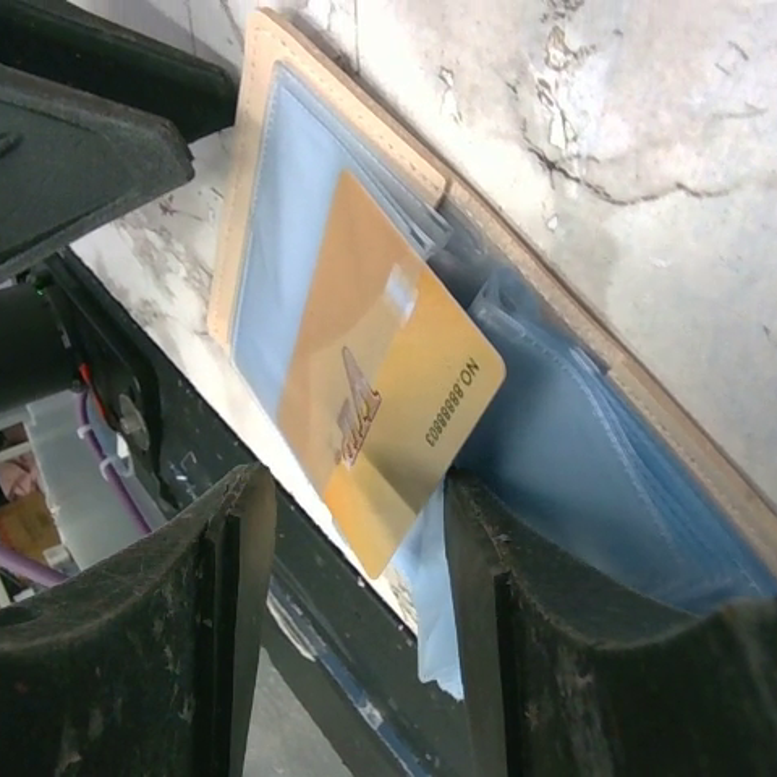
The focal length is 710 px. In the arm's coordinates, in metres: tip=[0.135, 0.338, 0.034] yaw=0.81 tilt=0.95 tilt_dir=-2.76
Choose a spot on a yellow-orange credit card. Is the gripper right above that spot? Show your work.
Yellow-orange credit card: pixel (379, 389)
Where the gripper would land: (381, 468)
Offset right in the picture: about -0.002 m
Offset up in the picture: about 0.018 m
Picture right, in the arm's axes = (cos(yaw), sin(yaw)) = (cos(0.81), sin(0.81)) = (0.689, 0.724)
Picture up, in the arm's axes = (-sin(yaw), cos(yaw)) = (-0.724, 0.689)
Move = offset right * picture right + offset up * picture up = -0.002 * (0.689, 0.724) + 0.018 * (-0.724, 0.689) = (-0.014, 0.011) m
New position = tip + move = (0.135, 0.338) + (-0.014, 0.011) = (0.121, 0.349) m
Length of the move = sqrt((-0.014)^2 + 0.011^2) = 0.018 m
Lined up (within 0.02 m)? 0.018 < 0.02, so yes
